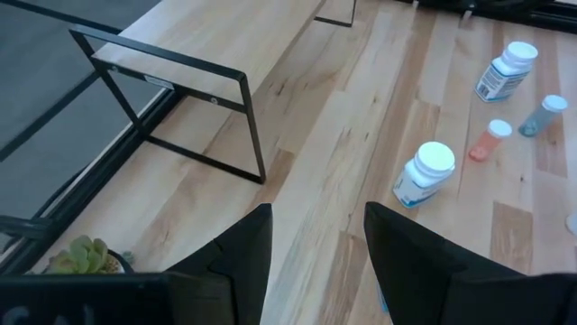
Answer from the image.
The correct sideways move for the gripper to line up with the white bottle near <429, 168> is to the right.
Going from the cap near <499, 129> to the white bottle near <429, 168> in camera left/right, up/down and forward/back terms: 4.5 inches to the left, 1.9 inches down and 2.1 inches back.
